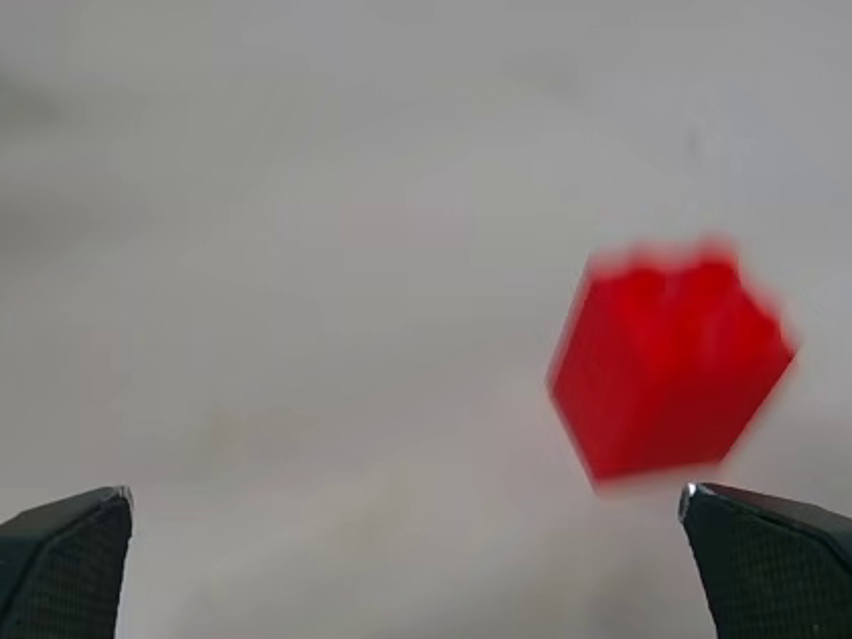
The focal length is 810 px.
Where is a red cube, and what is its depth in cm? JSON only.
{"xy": [668, 360], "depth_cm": 14.5}
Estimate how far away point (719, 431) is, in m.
0.16
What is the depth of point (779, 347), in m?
0.15
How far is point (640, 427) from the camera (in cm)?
15.4
